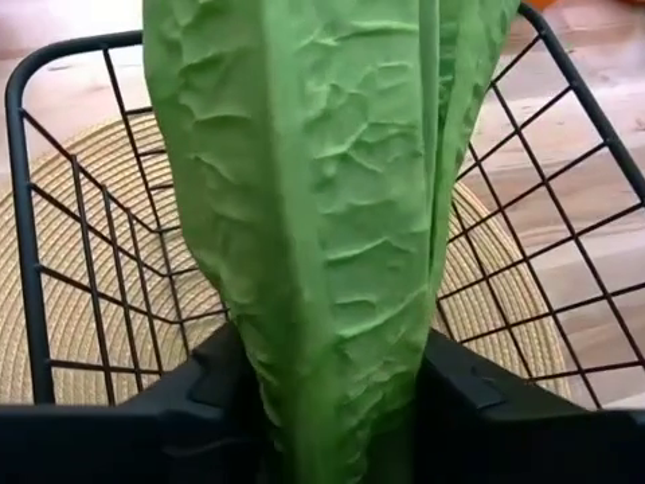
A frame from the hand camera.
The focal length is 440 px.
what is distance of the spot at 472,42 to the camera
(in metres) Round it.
Approx. 0.08m
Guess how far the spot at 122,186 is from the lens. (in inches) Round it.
Approx. 11in
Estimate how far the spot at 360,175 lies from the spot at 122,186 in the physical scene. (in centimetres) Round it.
Approx. 25cm
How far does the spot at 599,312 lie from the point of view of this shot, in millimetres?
Approx. 316mm
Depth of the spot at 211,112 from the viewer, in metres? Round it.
Approx. 0.06m
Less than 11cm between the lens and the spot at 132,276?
No
